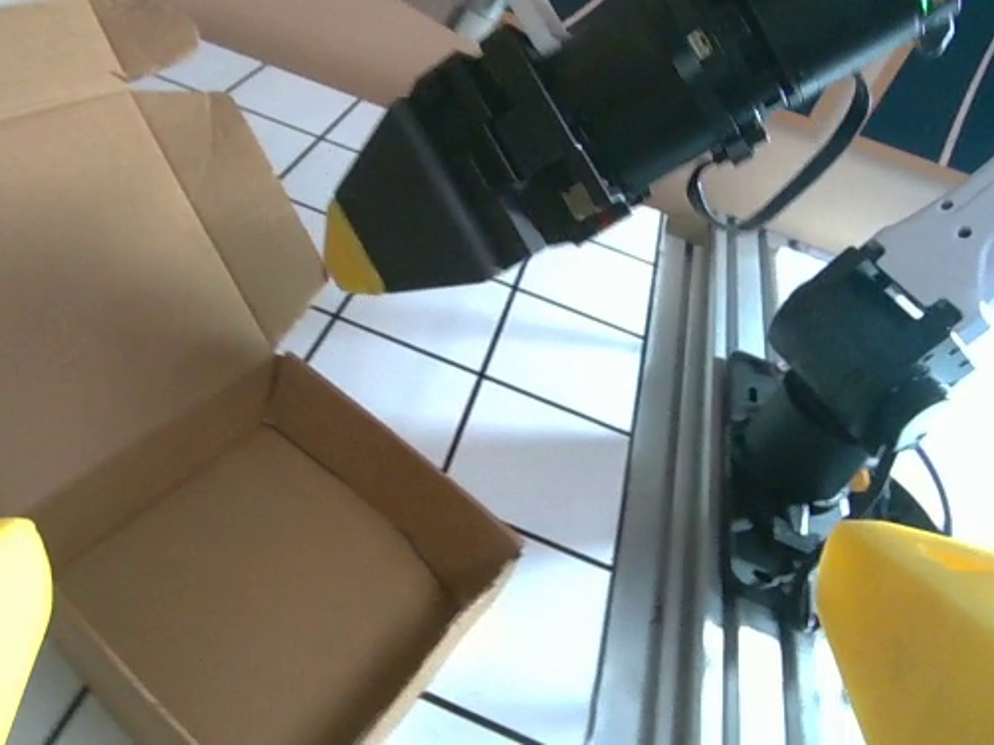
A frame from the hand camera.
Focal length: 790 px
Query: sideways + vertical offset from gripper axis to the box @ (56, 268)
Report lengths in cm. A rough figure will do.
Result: It's 16 cm left and 8 cm down.
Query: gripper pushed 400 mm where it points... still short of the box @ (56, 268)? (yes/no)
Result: no
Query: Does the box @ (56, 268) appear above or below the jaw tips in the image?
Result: The box @ (56, 268) appears above the jaw tips in the image.
